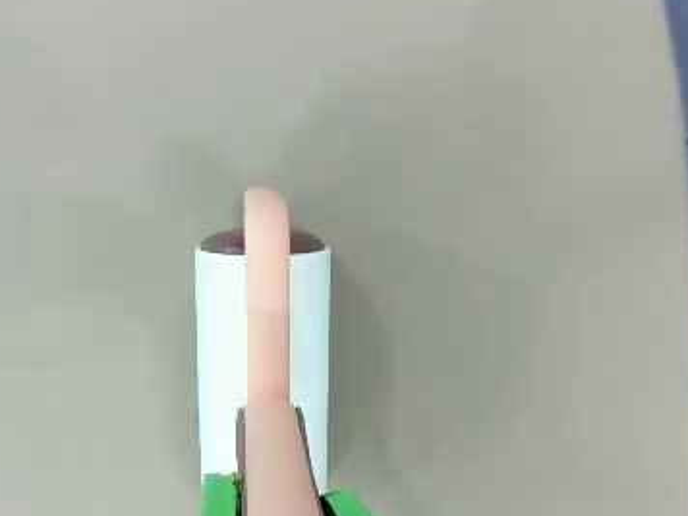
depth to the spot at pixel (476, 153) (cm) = 26.3
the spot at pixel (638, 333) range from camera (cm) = 26.9
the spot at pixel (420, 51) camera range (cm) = 25.9
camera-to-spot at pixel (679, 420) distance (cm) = 27.3
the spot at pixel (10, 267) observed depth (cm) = 27.3
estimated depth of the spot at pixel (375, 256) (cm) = 26.8
